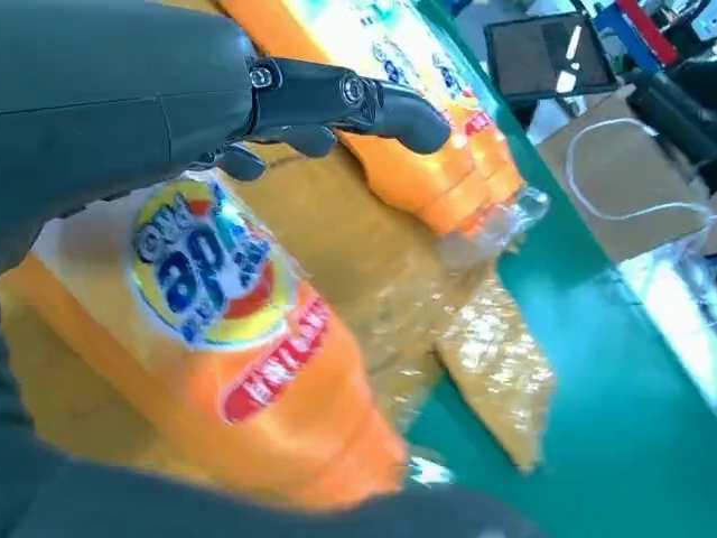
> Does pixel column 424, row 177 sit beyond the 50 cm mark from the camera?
no
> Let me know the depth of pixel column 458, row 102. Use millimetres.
Roughly 383 mm from the viewpoint.
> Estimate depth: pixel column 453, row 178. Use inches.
Its depth is about 13.6 in.
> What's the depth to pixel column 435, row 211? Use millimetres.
Around 354 mm.
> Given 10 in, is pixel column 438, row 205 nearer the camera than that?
no
